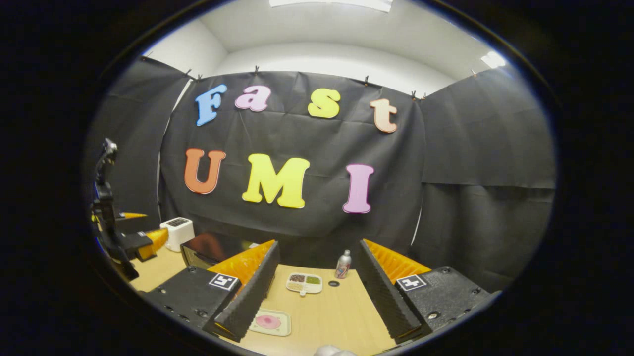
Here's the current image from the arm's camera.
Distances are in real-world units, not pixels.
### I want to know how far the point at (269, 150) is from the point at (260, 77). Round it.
Around 0.67m

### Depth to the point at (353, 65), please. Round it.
Around 1.07m

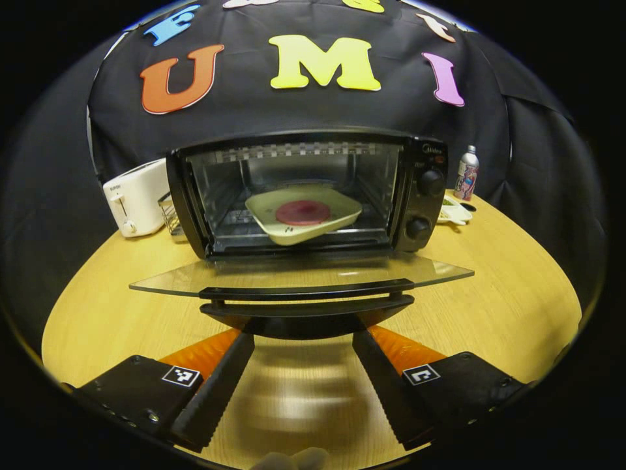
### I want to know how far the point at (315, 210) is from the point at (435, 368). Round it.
Around 0.25m

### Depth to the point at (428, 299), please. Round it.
Around 0.22m

